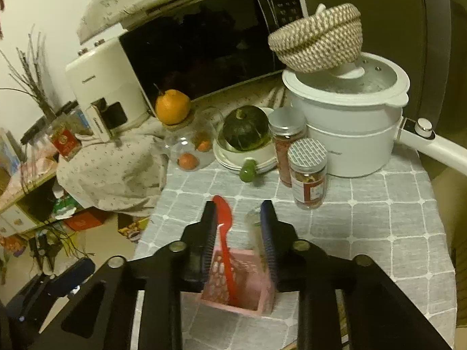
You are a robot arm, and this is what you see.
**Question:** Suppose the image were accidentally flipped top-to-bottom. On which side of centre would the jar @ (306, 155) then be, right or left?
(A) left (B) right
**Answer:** B

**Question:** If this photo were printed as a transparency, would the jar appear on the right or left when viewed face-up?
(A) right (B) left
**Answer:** A

